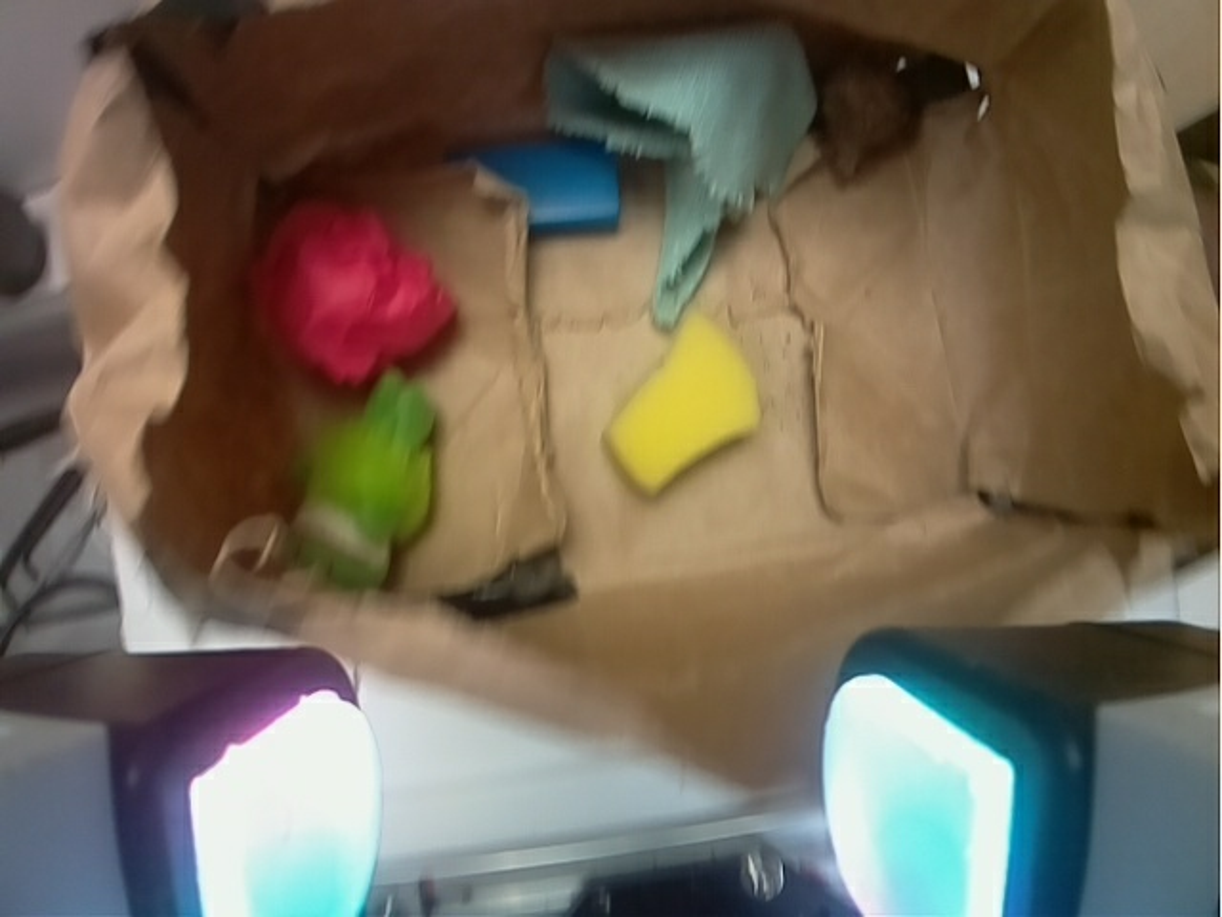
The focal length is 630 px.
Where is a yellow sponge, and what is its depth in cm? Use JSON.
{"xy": [697, 405], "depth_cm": 20.9}
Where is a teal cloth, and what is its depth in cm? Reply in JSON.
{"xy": [715, 104], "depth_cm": 18.8}
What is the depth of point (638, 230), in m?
0.240
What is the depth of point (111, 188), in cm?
11.9
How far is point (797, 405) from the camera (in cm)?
23.6
